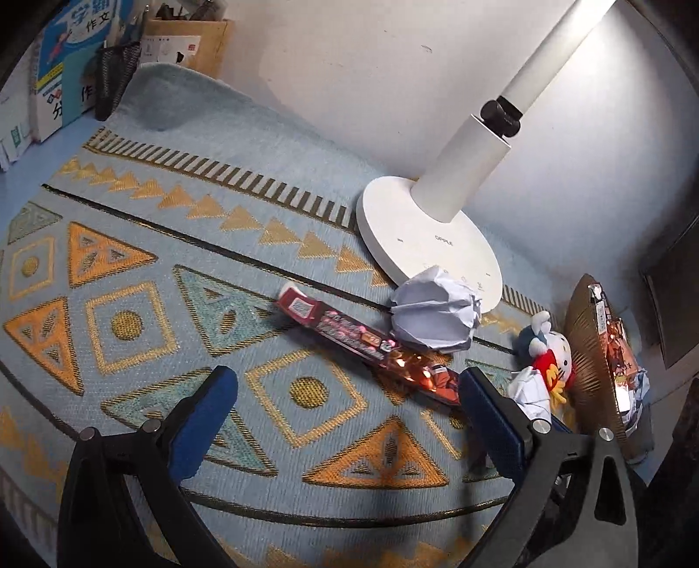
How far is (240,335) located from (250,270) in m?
0.041

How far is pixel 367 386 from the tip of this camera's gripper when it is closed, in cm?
2.2

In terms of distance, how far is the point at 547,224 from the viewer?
300 millimetres

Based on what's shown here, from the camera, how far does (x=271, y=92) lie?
0.226 meters

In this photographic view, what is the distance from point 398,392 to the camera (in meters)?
0.144

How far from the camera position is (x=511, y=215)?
0.304 meters

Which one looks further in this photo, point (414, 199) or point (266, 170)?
point (414, 199)

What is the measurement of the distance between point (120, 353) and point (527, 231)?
0.449 metres

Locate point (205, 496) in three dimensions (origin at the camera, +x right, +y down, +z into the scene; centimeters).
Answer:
(-6.0, 8.7, 7.7)

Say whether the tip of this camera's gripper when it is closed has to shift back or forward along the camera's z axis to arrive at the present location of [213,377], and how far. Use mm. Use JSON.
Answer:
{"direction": "back", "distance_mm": 40}

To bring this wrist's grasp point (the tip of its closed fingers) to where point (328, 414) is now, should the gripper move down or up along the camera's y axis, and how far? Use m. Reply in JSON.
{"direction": "down", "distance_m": 0.026}

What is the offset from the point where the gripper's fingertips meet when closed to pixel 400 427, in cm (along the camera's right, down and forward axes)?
(3.0, 4.0, 0.2)

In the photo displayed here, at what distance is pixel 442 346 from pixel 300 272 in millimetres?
93

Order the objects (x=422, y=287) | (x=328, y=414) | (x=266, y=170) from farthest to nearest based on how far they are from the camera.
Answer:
(x=266, y=170) → (x=422, y=287) → (x=328, y=414)

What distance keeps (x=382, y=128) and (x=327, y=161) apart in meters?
0.076

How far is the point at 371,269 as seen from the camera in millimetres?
188

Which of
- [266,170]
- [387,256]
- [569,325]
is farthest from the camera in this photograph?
[569,325]

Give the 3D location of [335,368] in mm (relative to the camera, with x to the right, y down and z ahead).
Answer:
(-6, 40, 138)

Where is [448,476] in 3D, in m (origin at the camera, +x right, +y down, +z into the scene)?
(0.061, 0.110, 0.124)

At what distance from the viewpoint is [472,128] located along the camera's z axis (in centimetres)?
17.0

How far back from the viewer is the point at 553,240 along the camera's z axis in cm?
31.6

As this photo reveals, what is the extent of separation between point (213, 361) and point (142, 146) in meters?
0.213

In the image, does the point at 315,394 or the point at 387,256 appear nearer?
the point at 315,394

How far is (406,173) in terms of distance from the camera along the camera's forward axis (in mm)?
288

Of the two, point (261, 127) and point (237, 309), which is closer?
point (237, 309)

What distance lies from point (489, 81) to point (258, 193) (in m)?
0.257

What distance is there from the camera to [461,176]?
199 mm
